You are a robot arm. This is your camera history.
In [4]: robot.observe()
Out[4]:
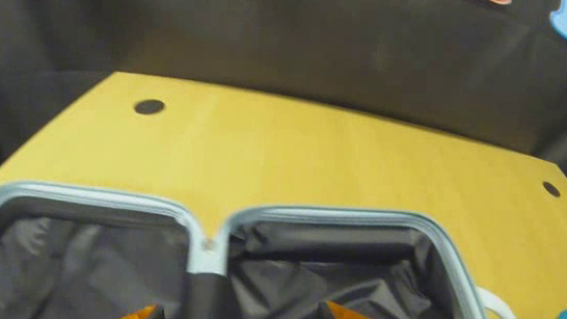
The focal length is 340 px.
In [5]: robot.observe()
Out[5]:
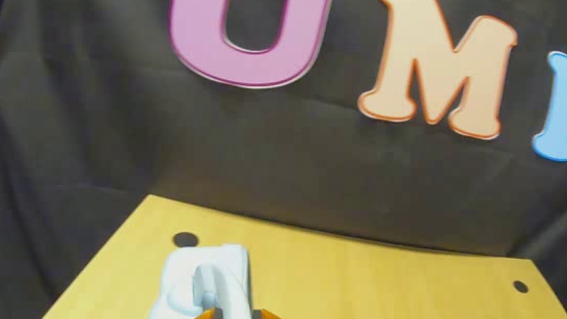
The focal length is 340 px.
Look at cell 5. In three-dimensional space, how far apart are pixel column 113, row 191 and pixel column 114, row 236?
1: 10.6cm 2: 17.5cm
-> 2
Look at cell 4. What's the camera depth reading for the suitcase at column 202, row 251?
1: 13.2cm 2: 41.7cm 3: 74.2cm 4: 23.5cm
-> 4
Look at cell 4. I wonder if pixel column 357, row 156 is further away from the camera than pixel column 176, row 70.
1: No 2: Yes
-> 1
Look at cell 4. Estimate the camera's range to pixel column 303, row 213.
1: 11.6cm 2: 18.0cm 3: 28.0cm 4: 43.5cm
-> 3
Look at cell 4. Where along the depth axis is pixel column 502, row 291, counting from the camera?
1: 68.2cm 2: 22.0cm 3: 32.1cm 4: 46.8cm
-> 3
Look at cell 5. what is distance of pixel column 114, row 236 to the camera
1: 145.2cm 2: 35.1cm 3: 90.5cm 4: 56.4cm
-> 4
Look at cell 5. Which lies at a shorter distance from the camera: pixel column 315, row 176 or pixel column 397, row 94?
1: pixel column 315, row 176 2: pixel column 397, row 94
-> 2
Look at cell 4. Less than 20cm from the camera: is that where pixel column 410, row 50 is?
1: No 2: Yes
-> 1
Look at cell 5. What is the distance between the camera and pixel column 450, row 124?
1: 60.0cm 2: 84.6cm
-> 1
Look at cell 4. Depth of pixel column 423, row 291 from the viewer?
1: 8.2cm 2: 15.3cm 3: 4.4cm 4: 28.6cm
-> 4
